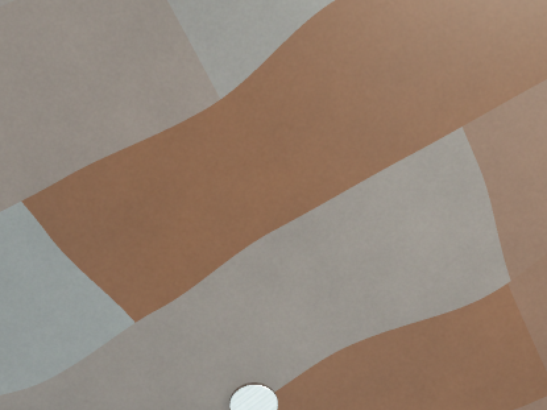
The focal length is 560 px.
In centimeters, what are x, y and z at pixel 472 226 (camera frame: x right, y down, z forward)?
(7.2, 0.8, 21.0)

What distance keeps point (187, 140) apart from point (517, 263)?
0.130 m

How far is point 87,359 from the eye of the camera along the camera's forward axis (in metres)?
0.216

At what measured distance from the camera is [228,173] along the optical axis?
7.77 inches

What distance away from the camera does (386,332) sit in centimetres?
22.2

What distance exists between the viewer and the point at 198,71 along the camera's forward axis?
18.6cm

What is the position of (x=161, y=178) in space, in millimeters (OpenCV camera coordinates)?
(-39, -9, 196)

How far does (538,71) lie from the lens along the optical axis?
19.4 cm

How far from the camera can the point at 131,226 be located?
20.1 cm

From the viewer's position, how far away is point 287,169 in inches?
7.81

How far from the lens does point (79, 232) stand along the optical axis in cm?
20.0
